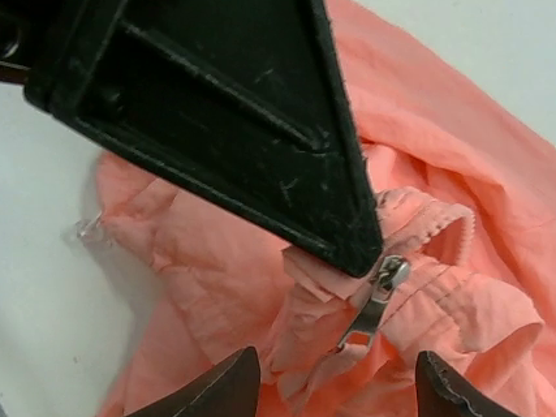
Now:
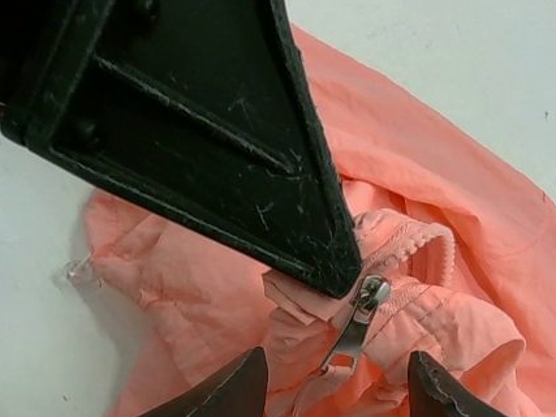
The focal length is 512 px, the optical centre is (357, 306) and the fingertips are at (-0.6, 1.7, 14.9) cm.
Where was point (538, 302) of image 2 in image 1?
out of view
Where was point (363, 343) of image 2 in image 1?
[380, 322]
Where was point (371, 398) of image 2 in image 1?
[386, 376]
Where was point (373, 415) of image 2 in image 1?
[388, 392]
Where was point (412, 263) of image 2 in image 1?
[432, 244]
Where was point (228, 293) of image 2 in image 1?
[245, 262]
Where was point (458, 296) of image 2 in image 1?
[478, 277]
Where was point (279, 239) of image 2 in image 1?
[301, 216]
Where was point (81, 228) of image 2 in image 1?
[92, 185]
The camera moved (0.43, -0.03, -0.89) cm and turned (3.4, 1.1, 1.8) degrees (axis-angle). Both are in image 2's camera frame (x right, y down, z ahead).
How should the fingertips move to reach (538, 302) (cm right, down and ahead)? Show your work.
Same point in image 1: out of view, so can't triangulate
Estimated depth ≈ 33.6 cm
Right of the camera = (x - centre x) * depth / focal length = (538 - 357) * 33.6 / 512 = 11.9 cm
Down from the camera = (y - centre y) * depth / focal length = (302 - 306) * 33.6 / 512 = -0.3 cm
Offset = (right, down, depth) - fingertips = (11.9, -0.3, 33.6) - (-0.6, 1.7, 14.9) = (12.5, -2.0, 18.7) cm
Between the fingers? no
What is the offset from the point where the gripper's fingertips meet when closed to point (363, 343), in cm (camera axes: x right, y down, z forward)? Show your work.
Same point in image 1: (380, 322)
Lens distortion: small
Without the rotation = (380, 322) rotated by (-3.4, -1.1, -1.8) degrees = (371, 352)
Shift in y = 352 - 343 = 9 px, too small to triangulate
Estimated depth ≈ 15.6 cm
Right of the camera = (x - centre x) * depth / focal length = (363 - 357) * 15.6 / 512 = 0.2 cm
Down from the camera = (y - centre y) * depth / focal length = (343 - 306) * 15.6 / 512 = 1.1 cm
Offset = (right, down, depth) - fingertips = (0.2, 1.1, 15.6) - (-0.6, 1.7, 14.9) = (0.8, -0.6, 0.7) cm
Between the fingers? maybe
